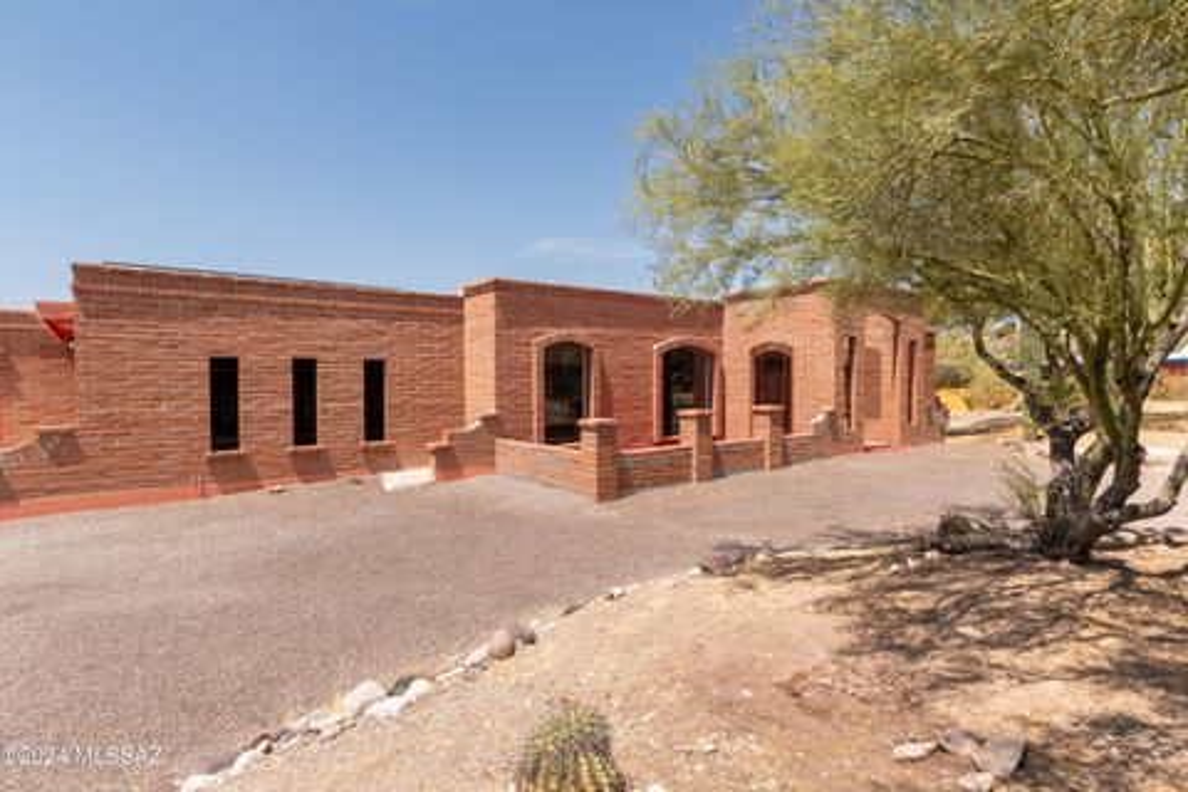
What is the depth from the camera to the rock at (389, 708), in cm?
368.2
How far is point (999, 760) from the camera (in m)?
2.534
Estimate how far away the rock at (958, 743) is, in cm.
269.3
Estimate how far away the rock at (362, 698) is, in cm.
385.4
